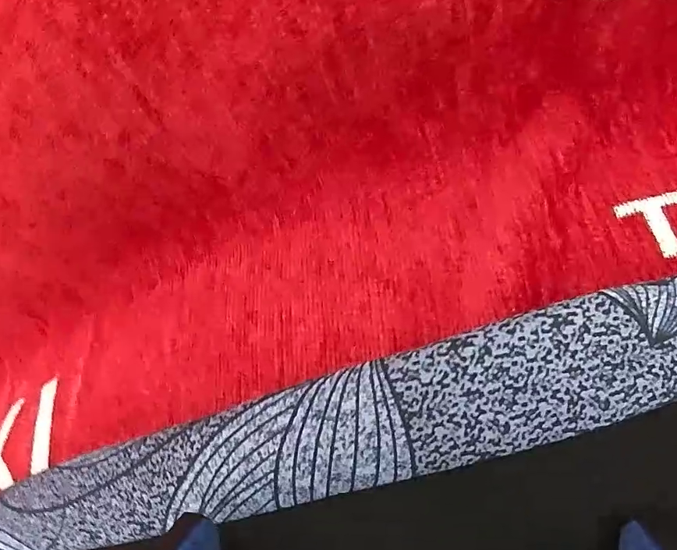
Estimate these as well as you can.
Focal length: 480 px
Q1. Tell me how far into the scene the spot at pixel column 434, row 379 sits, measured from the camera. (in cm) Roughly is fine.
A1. 12

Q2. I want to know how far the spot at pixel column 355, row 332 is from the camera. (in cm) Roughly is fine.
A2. 14

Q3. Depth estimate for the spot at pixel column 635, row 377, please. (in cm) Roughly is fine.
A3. 11

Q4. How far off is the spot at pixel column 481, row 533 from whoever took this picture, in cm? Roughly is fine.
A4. 10

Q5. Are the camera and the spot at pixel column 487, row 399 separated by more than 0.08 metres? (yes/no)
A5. Yes

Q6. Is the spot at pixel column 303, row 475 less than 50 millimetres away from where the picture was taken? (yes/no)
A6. No

